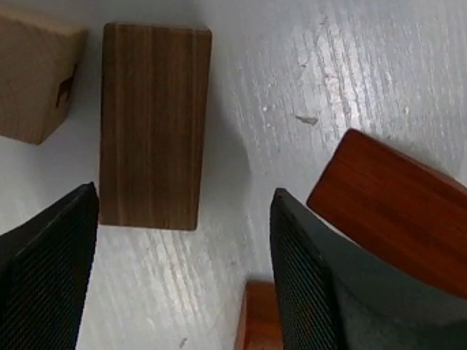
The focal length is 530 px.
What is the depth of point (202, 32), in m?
0.148
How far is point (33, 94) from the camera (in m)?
0.133
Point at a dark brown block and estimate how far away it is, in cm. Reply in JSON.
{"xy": [154, 67], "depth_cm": 14.8}
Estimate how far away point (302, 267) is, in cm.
10.1
